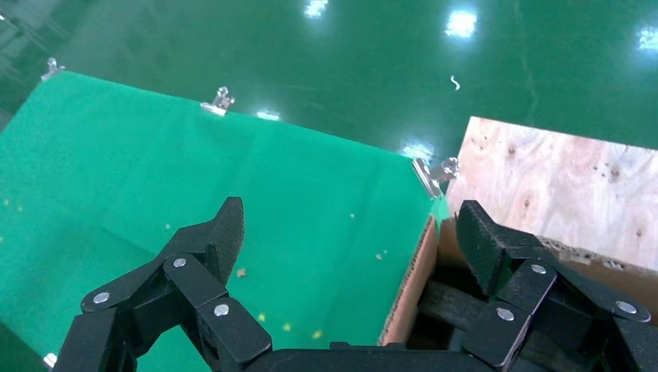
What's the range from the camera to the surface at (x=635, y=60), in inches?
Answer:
20 in, roughly.
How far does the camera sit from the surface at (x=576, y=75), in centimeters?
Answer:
Its depth is about 53 cm.
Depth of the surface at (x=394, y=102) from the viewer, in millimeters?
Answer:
The camera is 622 mm from the surface at (x=394, y=102).
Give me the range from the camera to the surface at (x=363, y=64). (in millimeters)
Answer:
670 mm or so.
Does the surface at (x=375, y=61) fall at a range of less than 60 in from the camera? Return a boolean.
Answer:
True
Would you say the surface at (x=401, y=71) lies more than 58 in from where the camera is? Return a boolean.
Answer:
False
